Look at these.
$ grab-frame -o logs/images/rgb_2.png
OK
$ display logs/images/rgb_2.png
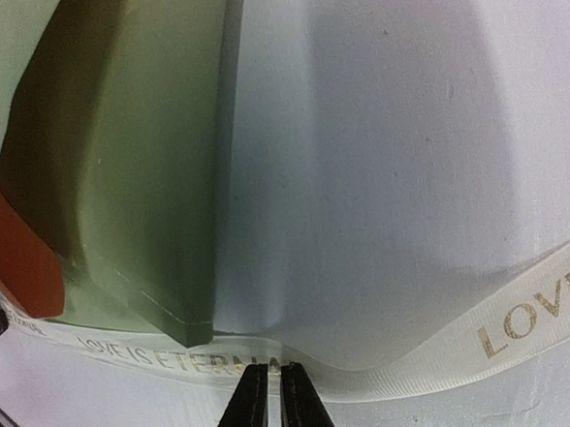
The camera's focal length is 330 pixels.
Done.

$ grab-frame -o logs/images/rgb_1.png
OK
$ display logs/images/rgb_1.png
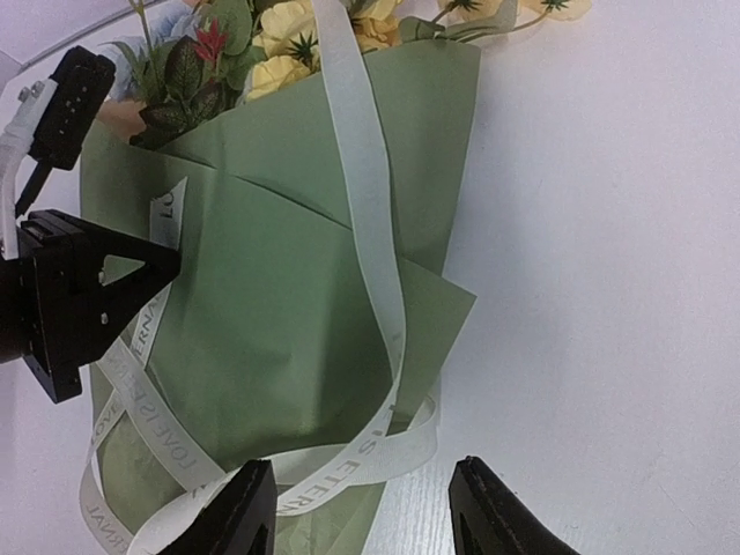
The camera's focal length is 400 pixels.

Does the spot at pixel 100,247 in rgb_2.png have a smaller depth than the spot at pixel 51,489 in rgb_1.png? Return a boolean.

true

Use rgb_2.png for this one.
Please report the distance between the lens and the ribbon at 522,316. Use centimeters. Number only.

6.9

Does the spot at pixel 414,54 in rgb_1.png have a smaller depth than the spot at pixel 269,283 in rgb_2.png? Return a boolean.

false

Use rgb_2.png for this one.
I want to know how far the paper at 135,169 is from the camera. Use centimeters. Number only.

7.1

